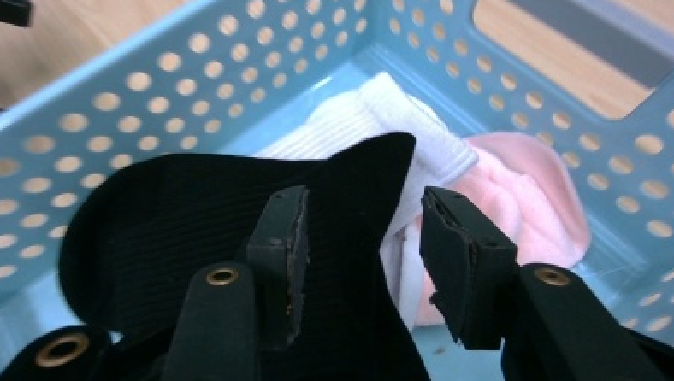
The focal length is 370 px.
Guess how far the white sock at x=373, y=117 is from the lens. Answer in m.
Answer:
0.183
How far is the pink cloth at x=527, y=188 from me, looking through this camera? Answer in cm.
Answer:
17.5
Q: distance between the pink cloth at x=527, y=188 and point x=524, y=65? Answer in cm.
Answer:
5.6
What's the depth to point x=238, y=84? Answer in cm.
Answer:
18.8
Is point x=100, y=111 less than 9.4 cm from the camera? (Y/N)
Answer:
N
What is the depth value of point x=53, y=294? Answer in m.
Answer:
0.186
